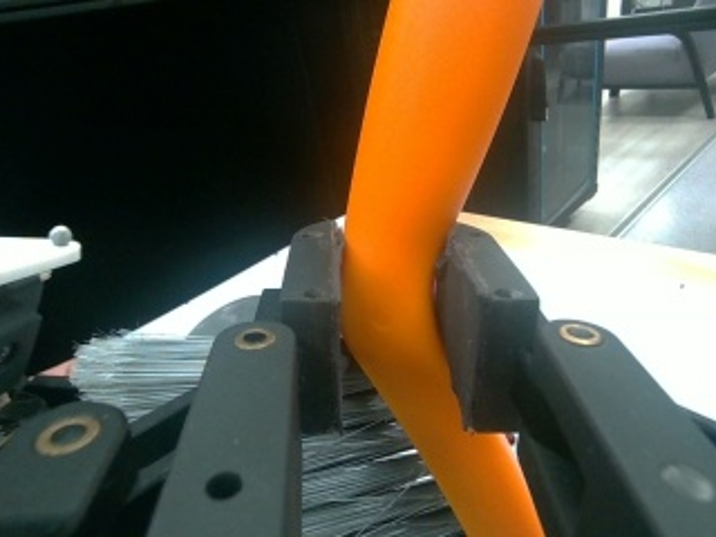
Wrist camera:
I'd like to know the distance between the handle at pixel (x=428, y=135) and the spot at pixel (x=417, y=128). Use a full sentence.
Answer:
The direct distance between the handle at pixel (x=428, y=135) and the spot at pixel (x=417, y=128) works out to 0.2 cm.
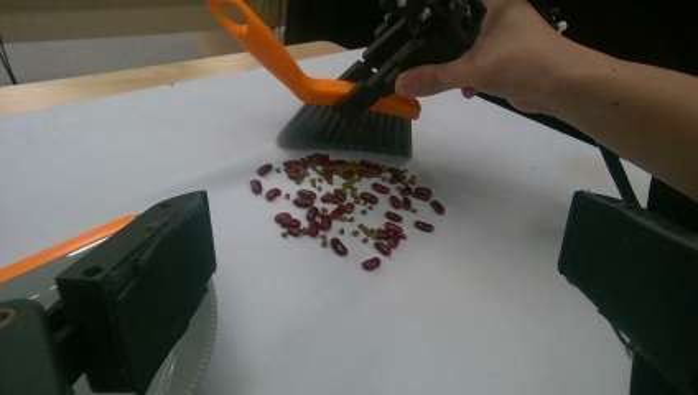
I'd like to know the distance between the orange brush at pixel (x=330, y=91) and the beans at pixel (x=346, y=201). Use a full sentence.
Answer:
The direct distance between the orange brush at pixel (x=330, y=91) and the beans at pixel (x=346, y=201) works out to 9.7 cm.
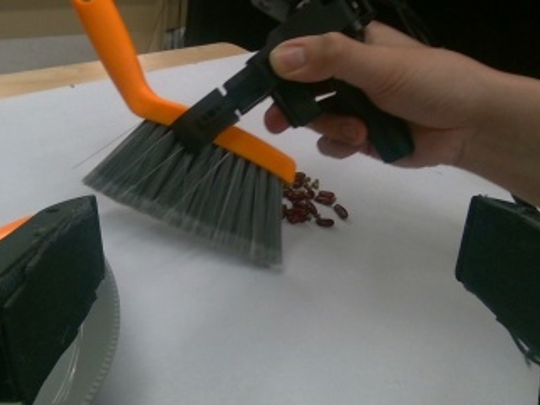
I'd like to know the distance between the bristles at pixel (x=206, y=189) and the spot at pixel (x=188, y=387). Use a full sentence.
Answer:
The direct distance between the bristles at pixel (x=206, y=189) and the spot at pixel (x=188, y=387) works out to 11.5 cm.
